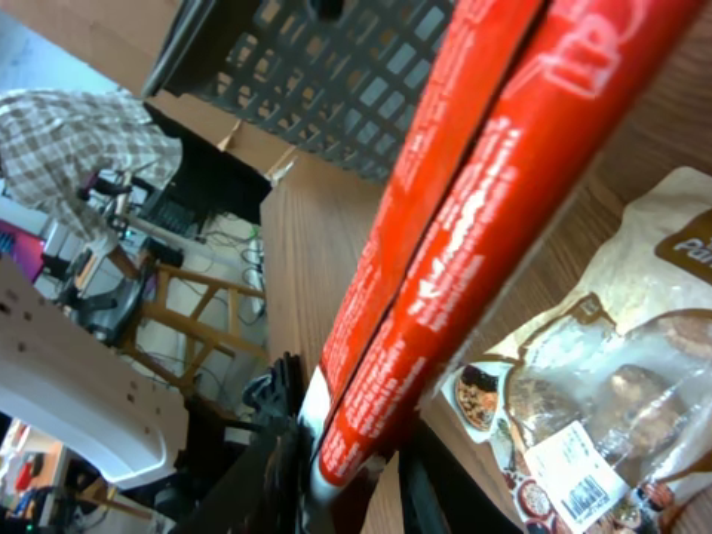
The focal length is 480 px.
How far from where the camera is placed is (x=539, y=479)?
0.896ft

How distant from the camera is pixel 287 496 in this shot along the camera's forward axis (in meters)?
0.083

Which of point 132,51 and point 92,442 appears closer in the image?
point 92,442

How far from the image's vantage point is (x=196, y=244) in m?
3.499

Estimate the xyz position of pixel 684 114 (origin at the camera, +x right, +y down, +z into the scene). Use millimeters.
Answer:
(225, -104, 326)

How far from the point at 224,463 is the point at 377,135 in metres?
0.329

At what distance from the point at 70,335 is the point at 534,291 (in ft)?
1.065

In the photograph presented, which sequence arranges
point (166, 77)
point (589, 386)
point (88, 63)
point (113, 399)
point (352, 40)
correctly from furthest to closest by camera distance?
point (88, 63) → point (352, 40) → point (166, 77) → point (113, 399) → point (589, 386)

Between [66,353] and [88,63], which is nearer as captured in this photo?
[66,353]

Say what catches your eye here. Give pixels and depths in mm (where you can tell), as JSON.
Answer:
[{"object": "snack bag", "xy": [640, 387], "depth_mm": 257}, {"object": "red packet", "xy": [478, 193]}]

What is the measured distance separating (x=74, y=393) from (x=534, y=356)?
0.969ft

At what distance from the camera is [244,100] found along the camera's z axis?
1.351 feet

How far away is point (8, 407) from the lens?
286mm

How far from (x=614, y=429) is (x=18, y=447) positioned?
6.441ft

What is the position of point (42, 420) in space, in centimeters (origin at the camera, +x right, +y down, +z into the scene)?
(-19.9, 9.7, 30.1)

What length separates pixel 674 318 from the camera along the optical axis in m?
0.256

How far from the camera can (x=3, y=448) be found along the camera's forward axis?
1878 mm

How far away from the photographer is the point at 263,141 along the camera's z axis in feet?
2.777
